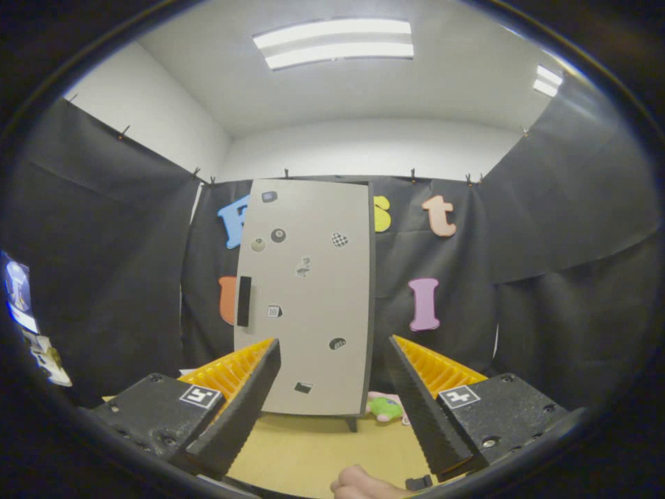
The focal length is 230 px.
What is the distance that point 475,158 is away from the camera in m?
1.731

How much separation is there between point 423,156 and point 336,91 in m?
1.286

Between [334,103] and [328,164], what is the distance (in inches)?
39.22

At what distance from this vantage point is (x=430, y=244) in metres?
1.223

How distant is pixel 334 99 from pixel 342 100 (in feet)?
0.313

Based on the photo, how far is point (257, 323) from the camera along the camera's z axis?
24.32 inches

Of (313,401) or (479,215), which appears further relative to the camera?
(479,215)

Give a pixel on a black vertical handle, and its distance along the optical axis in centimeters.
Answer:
[244, 301], 60.6 centimeters

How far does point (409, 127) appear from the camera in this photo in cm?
203.0

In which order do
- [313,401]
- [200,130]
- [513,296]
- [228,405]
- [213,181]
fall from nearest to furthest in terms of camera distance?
[228,405], [313,401], [513,296], [213,181], [200,130]

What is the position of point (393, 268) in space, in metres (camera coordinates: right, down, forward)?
(0.338, 0.120, 1.229)

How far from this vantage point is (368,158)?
6.460 ft

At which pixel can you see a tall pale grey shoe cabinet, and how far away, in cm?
(304, 298), 62.7 cm

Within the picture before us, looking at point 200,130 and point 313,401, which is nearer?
point 313,401

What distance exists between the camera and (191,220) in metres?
1.431

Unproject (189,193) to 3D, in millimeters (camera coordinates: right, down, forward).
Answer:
(-1066, -492, 1413)

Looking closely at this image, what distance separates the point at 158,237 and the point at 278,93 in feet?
7.180

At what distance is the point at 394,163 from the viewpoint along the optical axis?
1.887m

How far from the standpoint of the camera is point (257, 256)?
0.677 m

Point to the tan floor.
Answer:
(310,451)
